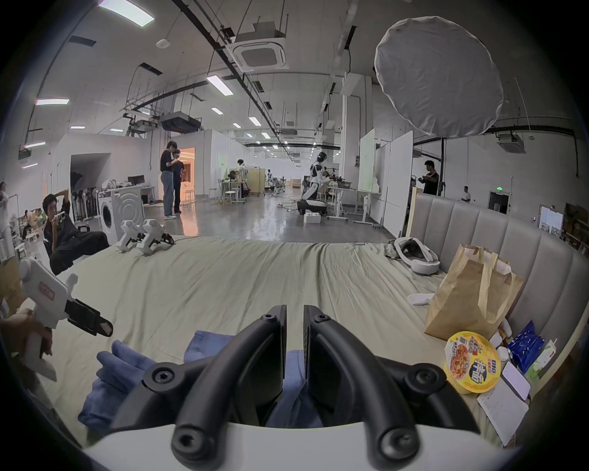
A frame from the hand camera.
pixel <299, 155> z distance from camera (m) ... 6.58
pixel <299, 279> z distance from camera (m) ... 0.63
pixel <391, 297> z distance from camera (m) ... 0.51
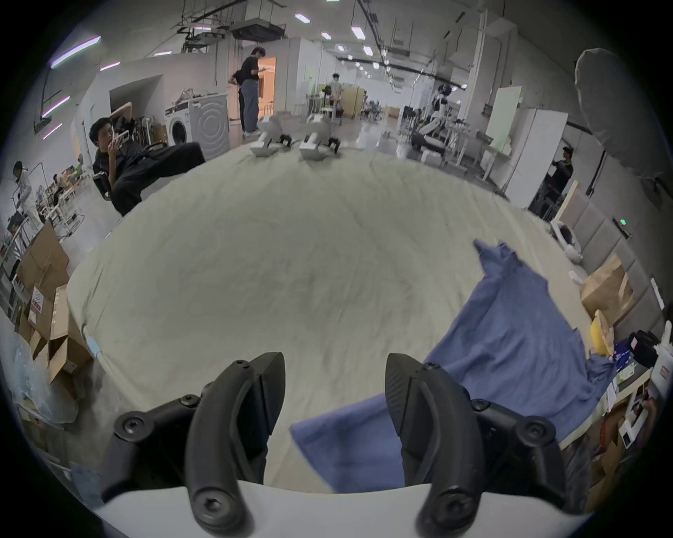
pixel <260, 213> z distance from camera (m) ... 0.41
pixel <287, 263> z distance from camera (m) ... 0.32
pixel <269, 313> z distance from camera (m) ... 0.26
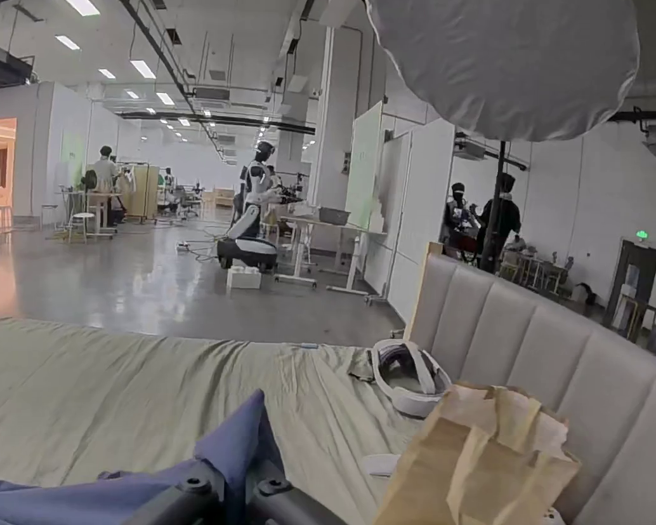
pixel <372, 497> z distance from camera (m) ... 0.54
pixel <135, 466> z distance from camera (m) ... 0.47
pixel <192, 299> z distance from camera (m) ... 2.99
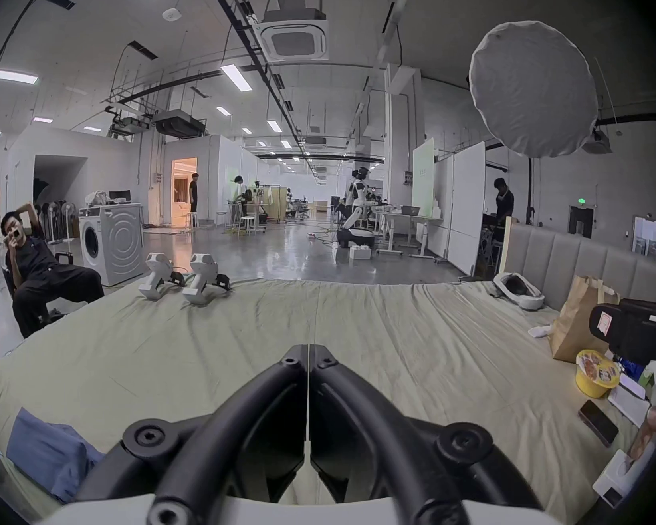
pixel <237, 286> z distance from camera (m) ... 0.94
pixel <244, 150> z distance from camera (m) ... 6.74
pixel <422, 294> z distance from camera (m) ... 0.94
